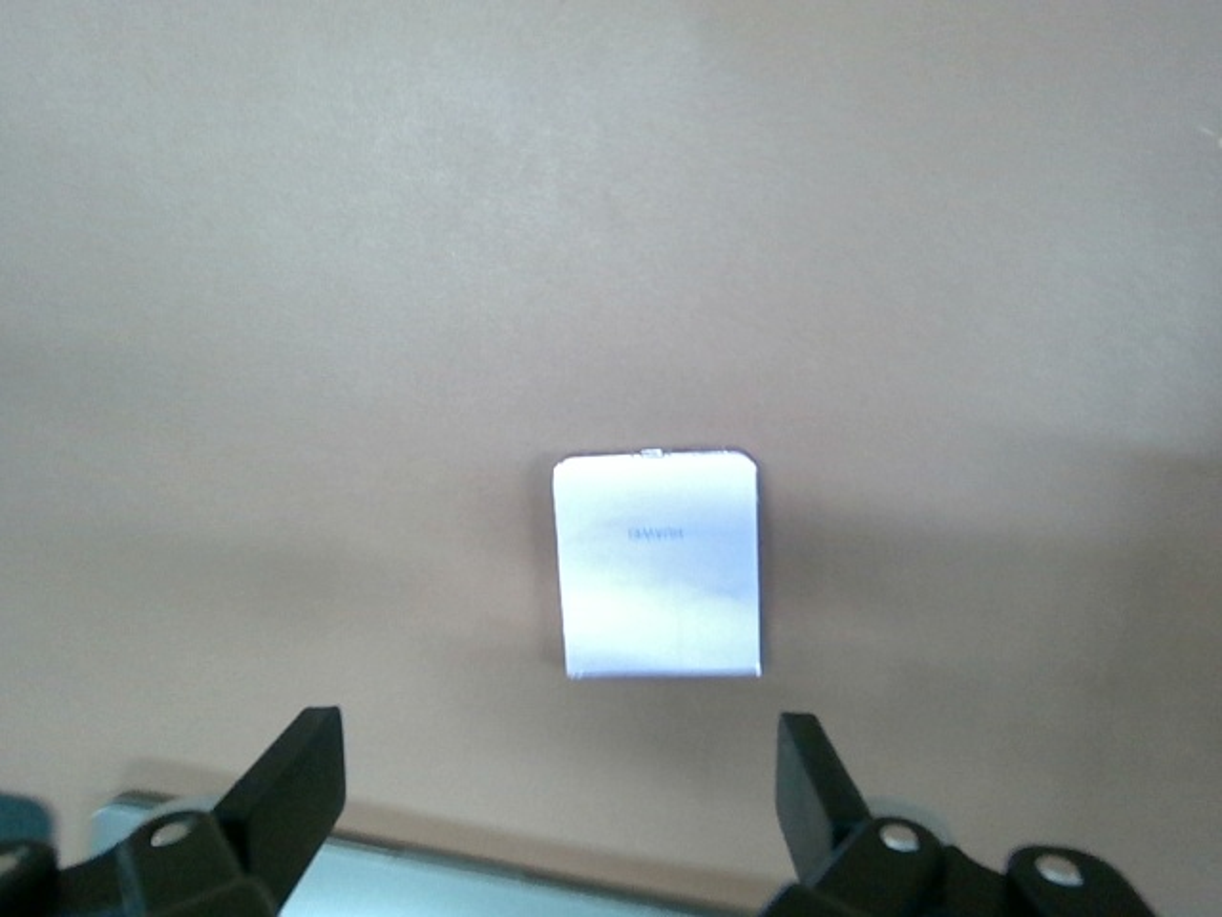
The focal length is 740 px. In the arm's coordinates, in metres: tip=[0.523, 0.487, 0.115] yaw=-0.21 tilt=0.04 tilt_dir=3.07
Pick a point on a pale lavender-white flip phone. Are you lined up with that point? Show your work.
Pale lavender-white flip phone: at (659, 564)
Where the gripper would land: (594, 588)
Offset right in the picture ≈ 0.024 m
Offset up in the picture ≈ 0.008 m
Picture right, in the arm's axes = (cos(yaw), sin(yaw)) = (cos(-0.21), sin(-0.21)) = (0.978, -0.208)
Picture up, in the arm's axes = (-sin(yaw), cos(yaw)) = (0.208, 0.978)
Move = offset right × picture right + offset up × picture up = 0.024 × (0.978, -0.208) + 0.008 × (0.208, 0.978) = (0.025, 0.003) m
Goal = tip + move = (0.523, 0.487) + (0.025, 0.003) = (0.548, 0.490) m
Distance to move = √(0.025² + 0.003²) = 0.025 m
Lined up (within 0.02 m)? 0.025 ≥ 0.02, so no
